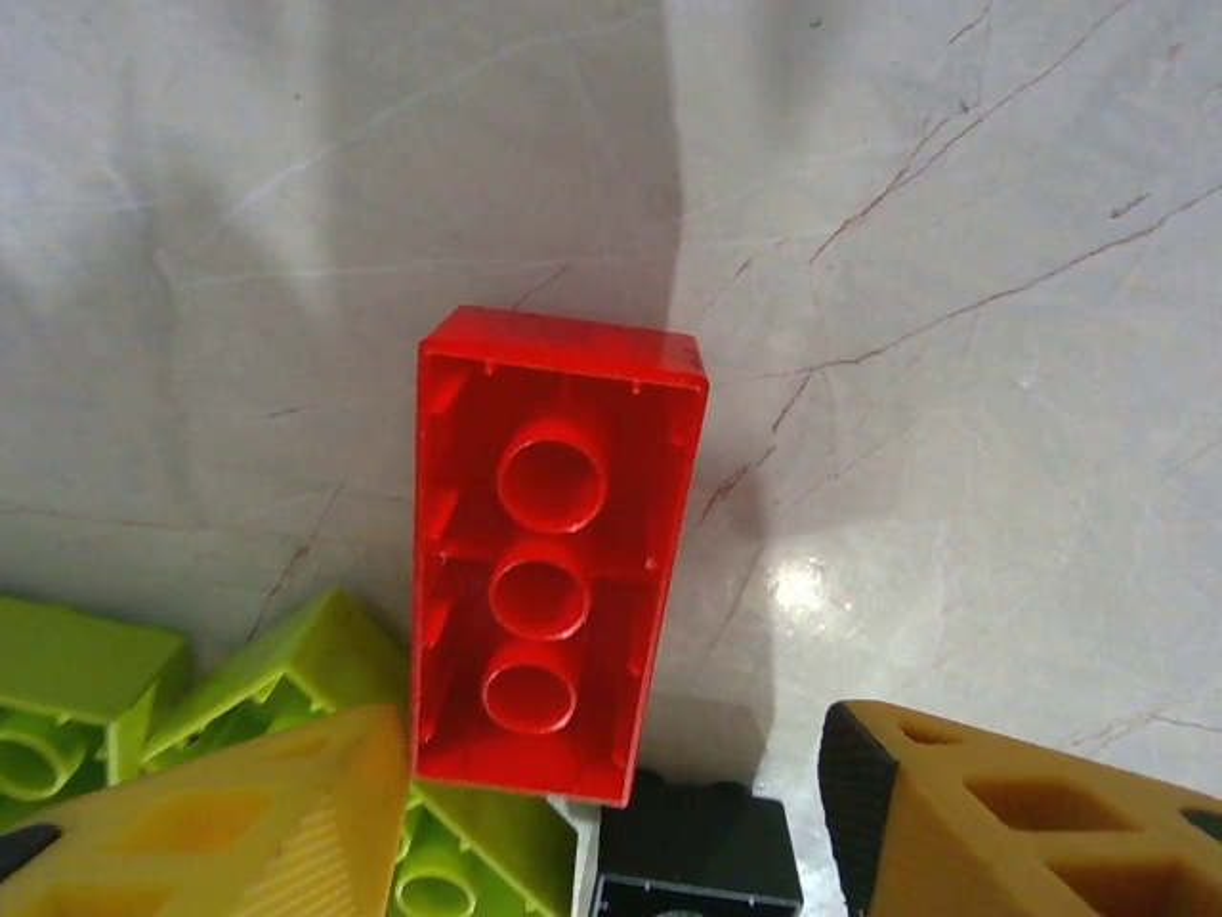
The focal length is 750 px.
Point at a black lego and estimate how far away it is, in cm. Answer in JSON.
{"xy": [697, 860], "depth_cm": 11.5}
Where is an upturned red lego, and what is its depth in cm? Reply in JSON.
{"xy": [556, 554], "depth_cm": 9.3}
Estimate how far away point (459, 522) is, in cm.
9.8
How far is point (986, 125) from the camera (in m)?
0.090
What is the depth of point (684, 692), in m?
0.127
